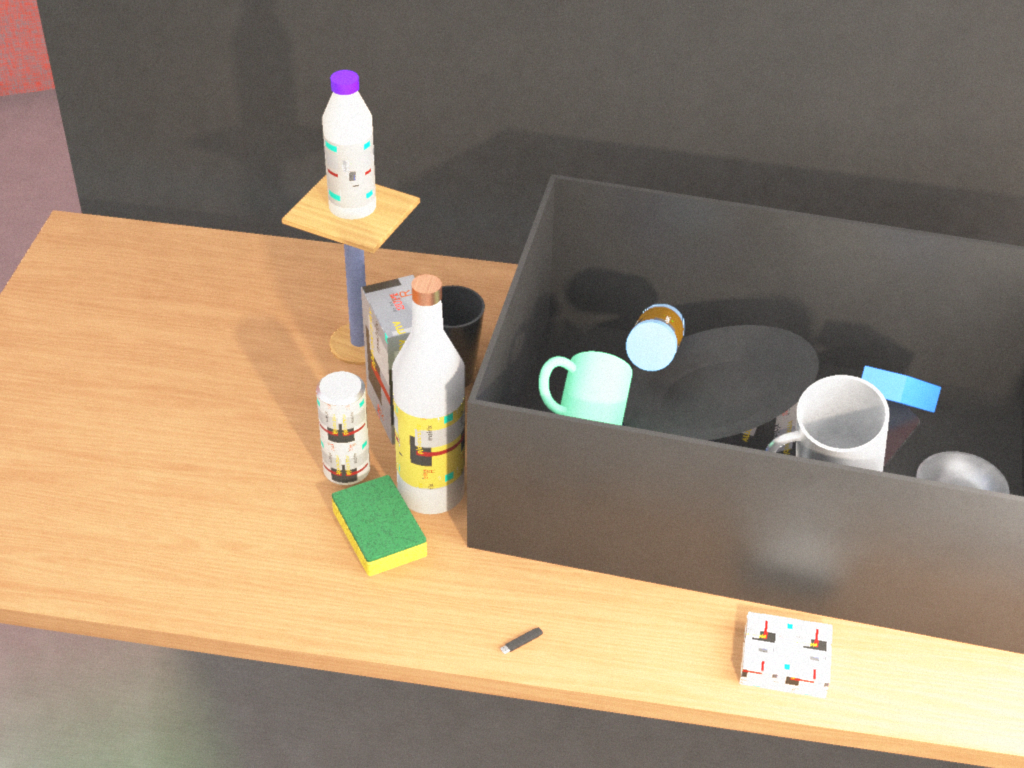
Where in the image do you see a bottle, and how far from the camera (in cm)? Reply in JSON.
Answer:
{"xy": [429, 408], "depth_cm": 160.1}

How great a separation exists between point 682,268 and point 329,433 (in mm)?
480

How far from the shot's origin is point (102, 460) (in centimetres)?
176.3

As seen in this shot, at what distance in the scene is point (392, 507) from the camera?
1681mm

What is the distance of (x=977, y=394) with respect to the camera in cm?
186.9

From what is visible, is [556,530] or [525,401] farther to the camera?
[525,401]

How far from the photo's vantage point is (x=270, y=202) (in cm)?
216.4

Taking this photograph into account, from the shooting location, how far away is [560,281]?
75.28 inches

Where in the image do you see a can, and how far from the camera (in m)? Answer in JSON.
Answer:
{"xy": [343, 428], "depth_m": 1.675}

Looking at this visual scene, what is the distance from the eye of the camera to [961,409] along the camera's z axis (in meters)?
1.850

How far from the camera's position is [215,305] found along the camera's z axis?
6.447ft

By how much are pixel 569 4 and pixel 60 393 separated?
0.775m

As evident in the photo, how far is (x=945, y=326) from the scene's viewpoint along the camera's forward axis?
5.980ft

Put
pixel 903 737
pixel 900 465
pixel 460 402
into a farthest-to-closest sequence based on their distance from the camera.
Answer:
pixel 900 465
pixel 460 402
pixel 903 737

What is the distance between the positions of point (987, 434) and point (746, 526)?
1.401ft

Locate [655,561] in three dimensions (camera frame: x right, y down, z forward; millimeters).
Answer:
(152, 187, 1624)

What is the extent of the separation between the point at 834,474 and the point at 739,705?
25.5 cm

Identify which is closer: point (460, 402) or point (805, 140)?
point (460, 402)

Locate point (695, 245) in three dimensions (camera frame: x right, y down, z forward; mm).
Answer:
(218, -165, 1827)
